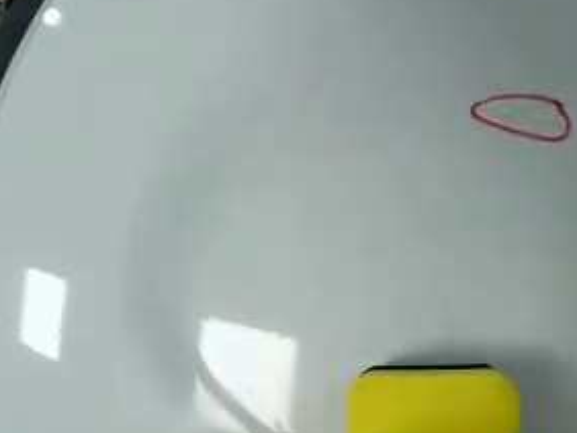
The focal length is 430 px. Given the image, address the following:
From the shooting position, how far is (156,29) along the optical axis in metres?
0.229

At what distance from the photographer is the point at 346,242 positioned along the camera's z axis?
0.156 m

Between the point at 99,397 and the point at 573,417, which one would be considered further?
the point at 99,397

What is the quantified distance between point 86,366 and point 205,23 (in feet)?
0.588

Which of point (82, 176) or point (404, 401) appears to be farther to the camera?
point (82, 176)

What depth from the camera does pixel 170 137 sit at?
0.200m

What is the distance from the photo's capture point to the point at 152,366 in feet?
0.579

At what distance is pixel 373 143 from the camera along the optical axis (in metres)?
0.162

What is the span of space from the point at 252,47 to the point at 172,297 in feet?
0.383

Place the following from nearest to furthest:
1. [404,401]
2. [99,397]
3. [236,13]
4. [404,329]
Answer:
[404,401] → [404,329] → [99,397] → [236,13]

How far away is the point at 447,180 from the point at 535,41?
0.075 meters

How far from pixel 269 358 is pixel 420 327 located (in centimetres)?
5.8

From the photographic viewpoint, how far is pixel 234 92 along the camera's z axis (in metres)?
0.193

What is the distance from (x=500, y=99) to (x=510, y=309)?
8.2 centimetres

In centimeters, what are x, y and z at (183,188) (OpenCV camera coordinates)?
(-4.8, -1.3, 19.0)

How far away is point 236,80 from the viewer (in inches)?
7.65

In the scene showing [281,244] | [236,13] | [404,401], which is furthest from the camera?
[236,13]

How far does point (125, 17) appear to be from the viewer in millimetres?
246

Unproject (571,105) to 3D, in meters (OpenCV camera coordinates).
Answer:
(0.104, -0.049, 0.138)

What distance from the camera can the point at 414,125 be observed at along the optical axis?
158 mm

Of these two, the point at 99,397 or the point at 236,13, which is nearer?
the point at 99,397

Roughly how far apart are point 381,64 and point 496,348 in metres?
0.121

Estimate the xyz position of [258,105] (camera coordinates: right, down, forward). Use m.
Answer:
(-0.015, -0.048, 0.186)
